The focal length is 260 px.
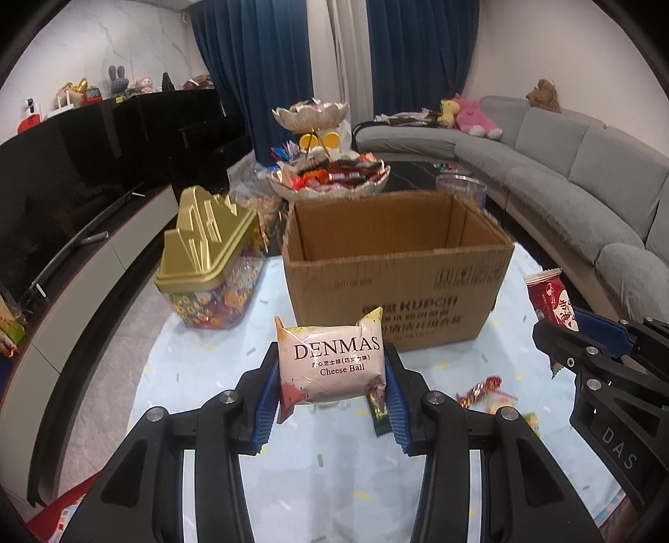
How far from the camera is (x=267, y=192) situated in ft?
1.977

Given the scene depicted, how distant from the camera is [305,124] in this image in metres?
0.515

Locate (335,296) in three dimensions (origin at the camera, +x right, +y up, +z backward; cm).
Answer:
(0.4, -1.1, -23.5)

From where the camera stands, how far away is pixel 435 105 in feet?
6.720

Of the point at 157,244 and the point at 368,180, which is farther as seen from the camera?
the point at 157,244

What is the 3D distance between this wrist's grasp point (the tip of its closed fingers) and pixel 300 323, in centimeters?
13.4

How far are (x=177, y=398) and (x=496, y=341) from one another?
1.442 feet

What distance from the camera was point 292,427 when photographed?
0.247 meters

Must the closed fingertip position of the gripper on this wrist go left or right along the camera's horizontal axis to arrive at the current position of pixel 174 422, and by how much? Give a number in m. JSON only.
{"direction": "left", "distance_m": 0.052}

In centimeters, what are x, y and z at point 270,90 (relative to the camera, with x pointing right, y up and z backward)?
(-59.8, 190.3, -195.8)

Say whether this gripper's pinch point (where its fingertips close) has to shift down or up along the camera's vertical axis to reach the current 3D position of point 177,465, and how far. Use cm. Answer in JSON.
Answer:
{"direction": "down", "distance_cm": 2.2}

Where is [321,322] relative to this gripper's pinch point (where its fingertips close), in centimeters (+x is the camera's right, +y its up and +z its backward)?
(-1.0, -0.4, -12.7)

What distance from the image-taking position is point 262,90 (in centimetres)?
195.9

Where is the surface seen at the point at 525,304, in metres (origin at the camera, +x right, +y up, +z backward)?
(0.322, -0.034, -0.338)

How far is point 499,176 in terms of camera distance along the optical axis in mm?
1103

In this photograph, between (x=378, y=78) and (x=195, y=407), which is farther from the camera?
(x=378, y=78)

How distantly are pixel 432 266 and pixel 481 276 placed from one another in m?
0.063

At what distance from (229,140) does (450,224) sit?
7.329 ft

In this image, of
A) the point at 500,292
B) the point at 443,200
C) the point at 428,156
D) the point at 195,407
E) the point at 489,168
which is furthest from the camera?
the point at 428,156

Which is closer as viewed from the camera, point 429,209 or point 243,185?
point 429,209

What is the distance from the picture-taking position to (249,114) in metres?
2.106

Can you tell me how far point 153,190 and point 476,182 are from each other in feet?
5.839

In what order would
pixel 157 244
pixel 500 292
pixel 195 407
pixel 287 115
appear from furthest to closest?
pixel 157 244 > pixel 287 115 > pixel 500 292 > pixel 195 407

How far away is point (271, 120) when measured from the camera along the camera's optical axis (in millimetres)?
2156

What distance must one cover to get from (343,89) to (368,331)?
2673 mm

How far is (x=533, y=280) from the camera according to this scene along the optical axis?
0.120m

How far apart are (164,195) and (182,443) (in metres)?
1.702
